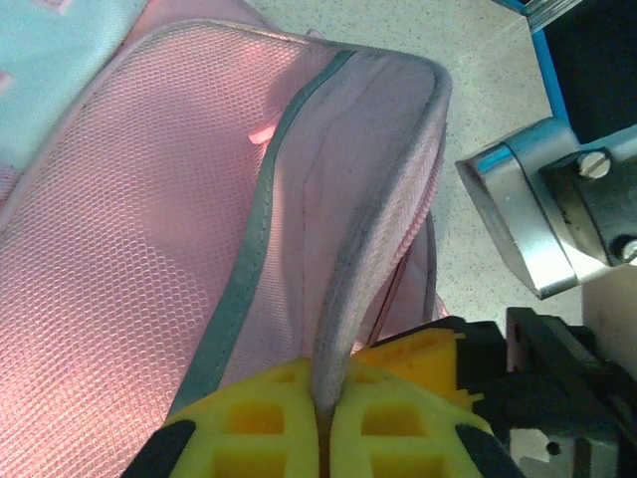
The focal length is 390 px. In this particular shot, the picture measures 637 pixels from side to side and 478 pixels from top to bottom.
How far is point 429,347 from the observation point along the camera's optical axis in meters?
0.14

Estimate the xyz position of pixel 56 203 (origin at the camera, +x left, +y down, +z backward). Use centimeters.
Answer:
(12.9, -1.7, -18.9)

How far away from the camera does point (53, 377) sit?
164 millimetres

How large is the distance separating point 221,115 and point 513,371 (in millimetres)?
203

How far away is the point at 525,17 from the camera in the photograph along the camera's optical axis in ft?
2.10

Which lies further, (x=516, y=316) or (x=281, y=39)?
(x=281, y=39)

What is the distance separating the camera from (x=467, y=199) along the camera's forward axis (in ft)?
1.44

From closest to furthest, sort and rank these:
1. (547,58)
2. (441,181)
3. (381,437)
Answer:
(381,437) → (441,181) → (547,58)

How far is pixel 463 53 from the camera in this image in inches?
20.22

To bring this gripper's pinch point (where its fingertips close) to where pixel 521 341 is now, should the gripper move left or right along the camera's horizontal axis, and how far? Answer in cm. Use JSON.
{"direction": "right", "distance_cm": 6.7}

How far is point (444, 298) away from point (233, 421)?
0.35 metres

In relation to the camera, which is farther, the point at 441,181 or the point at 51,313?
the point at 441,181

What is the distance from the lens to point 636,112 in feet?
1.86

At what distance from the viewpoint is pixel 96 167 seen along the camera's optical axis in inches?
7.86

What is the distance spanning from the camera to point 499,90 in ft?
1.76

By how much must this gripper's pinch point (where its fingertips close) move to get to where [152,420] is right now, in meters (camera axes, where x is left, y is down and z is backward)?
(0.075, 0.046, -0.077)

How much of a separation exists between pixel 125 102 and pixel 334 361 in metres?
0.20

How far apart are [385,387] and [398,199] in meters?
0.04

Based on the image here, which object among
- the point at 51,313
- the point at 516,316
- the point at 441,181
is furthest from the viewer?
the point at 441,181

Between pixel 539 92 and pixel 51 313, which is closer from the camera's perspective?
pixel 51 313

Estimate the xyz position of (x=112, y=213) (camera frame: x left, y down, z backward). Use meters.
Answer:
(0.104, -0.013, -0.196)

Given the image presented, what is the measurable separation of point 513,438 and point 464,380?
0.05 m

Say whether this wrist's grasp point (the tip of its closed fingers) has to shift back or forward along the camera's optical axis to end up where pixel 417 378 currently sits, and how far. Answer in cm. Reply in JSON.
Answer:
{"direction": "forward", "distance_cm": 4.1}

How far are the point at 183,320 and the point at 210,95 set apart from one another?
0.445ft

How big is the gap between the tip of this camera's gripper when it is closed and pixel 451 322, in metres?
0.08

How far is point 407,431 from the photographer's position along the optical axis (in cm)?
6.8

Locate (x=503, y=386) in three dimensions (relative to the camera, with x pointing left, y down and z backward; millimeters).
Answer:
(-50, 40, -103)
